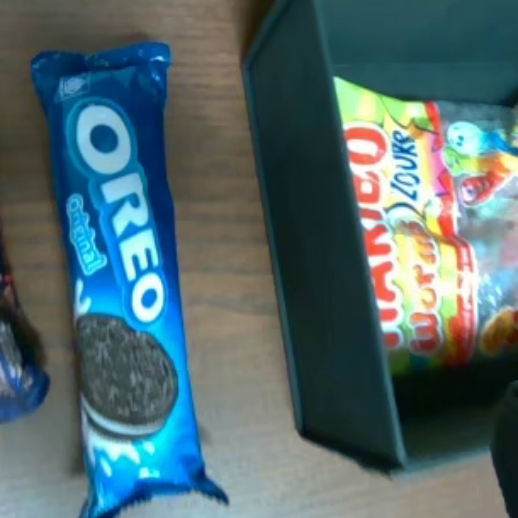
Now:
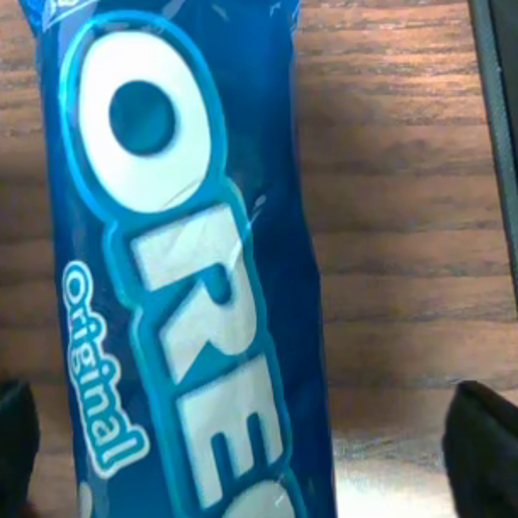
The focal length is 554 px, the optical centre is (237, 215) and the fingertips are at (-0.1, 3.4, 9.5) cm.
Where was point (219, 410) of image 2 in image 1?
[134, 247]
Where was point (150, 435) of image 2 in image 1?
[107, 257]
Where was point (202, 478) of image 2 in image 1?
[128, 271]
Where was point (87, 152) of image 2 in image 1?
[80, 151]
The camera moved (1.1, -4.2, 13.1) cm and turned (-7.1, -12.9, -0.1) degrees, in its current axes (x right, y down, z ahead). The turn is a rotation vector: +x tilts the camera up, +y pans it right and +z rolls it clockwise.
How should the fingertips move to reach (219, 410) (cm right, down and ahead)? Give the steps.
Same point in image 1: (134, 247)
Lens distortion: small
With the camera's turn undone = (134, 247) rotated by (7.1, 12.9, 0.1) degrees = (260, 178)
Disparity in y = 178 - 410 = -232 px
Pixels from centre = 178 - 215 = -37 px
Depth = (focal length · move down - pixels from centre · move ahead) / disparity = (554 · (-4.2) - (-37) · 13.1) / (-232) = (-2326.8 - (-484.7)) / (-232) = -1842.1 / (-232) = 7.9 cm
Right of the camera = (x - centre x) · depth / focal length = (219 - 237) · 7.9 / 554 = -0.3 cm
Down from the camera = (y - centre y) · depth / focal length = (410 - 215) · 7.9 / 554 = 2.8 cm
Offset = (right, down, depth) - fingertips = (-0.3, 2.8, 7.9) - (-0.1, 3.4, 9.5) = (-0.2, -0.6, -1.6) cm
Between the fingers? maybe
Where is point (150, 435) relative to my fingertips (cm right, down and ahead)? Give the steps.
Same point in image 1: (107, 257)
Lens distortion: small
With the camera's turn undone = (107, 257) rotated by (7.1, 12.9, 0.1) degrees = (234, 188)
Disparity in y = 188 - 435 = -247 px
Pixels from centre = 188 - 215 = -27 px
Depth = (focal length · move down - pixels from centre · move ahead) / disparity = (554 · (-4.2) - (-27) · 13.1) / (-247) = (-2326.8 - (-353.7)) / (-247) = -1973.1 / (-247) = 8.0 cm
Right of the camera = (x - centre x) · depth / focal length = (150 - 237) · 8.0 / 554 = -1.3 cm
Down from the camera = (y - centre y) · depth / focal length = (435 - 215) · 8.0 / 554 = 3.2 cm
Offset = (right, down, depth) - fingertips = (-1.3, 3.2, 8.0) - (-0.1, 3.4, 9.5) = (-1.2, -0.2, -1.5) cm
Between the fingers? yes
